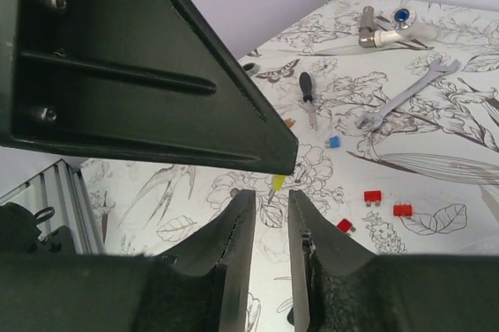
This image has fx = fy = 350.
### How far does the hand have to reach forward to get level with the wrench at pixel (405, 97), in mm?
That'd be 297 mm.

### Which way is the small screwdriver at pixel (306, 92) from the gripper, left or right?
Easy: right.

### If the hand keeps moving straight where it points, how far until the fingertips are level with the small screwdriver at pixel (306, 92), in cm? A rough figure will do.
36 cm ahead.

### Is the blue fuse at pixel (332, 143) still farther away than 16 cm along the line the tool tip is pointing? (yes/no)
yes

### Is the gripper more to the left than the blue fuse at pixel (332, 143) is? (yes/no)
yes

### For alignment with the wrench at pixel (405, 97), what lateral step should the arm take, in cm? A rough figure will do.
About 19 cm to the right.

